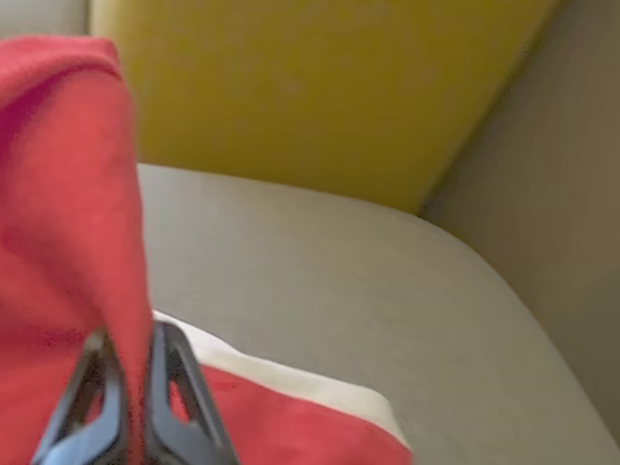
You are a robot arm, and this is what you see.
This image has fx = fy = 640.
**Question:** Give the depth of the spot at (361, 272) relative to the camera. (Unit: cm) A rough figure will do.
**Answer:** The spot at (361, 272) sits about 42 cm away.

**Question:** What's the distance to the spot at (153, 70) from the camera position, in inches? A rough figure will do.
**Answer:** It's roughly 18 in from the lens.

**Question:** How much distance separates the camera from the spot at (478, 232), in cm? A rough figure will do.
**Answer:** The depth is 53 cm.

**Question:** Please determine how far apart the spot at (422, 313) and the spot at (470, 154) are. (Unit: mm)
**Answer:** My estimate is 175 mm.

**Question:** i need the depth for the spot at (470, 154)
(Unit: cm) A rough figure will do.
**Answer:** Roughly 54 cm from the viewpoint.

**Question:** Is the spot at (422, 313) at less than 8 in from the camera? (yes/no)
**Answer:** no

